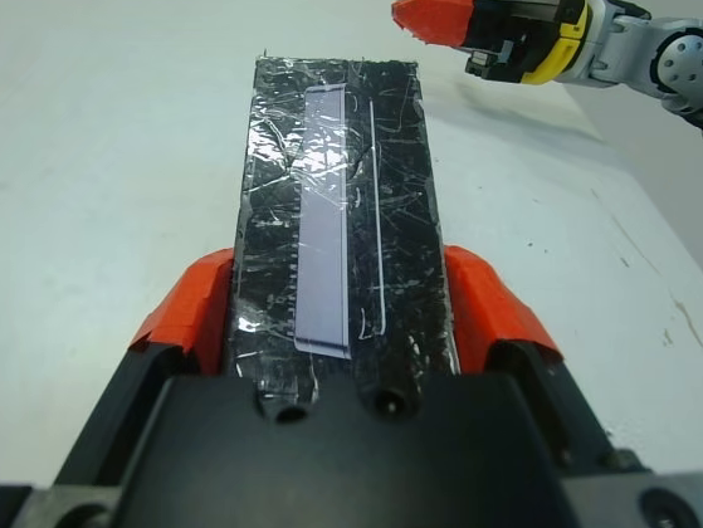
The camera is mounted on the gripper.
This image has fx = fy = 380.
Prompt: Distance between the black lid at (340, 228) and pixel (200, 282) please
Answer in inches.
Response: Somewhere around 1.6 inches.

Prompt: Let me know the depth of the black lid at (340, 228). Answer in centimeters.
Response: 11.0 centimeters, roughly.

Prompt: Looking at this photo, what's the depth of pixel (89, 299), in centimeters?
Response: About 11.2 centimeters from the camera.

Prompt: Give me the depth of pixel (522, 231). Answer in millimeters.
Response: Looks like 209 millimeters.

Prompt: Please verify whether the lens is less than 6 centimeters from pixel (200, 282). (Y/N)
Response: N

